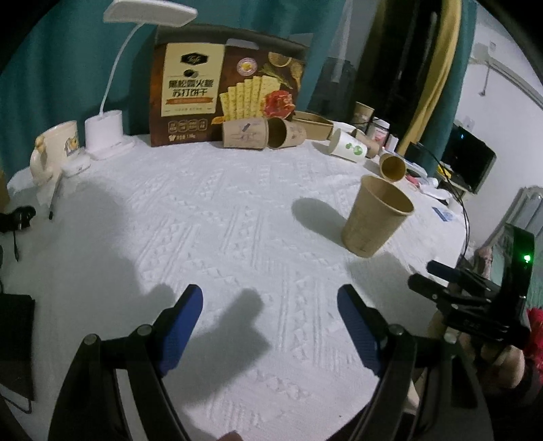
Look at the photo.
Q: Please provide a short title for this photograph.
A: Gripper Facing a Cluttered Tabletop
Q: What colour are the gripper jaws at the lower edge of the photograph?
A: They are black.
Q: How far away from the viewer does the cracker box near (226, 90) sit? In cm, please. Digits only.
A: 34.3
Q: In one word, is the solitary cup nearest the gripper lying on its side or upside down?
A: Upright.
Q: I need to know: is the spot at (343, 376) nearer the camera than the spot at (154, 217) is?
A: yes
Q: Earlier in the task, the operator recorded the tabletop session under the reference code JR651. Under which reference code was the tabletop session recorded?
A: The session was recorded under the reference code JR651.
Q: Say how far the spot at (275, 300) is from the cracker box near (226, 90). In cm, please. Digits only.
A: 39.1
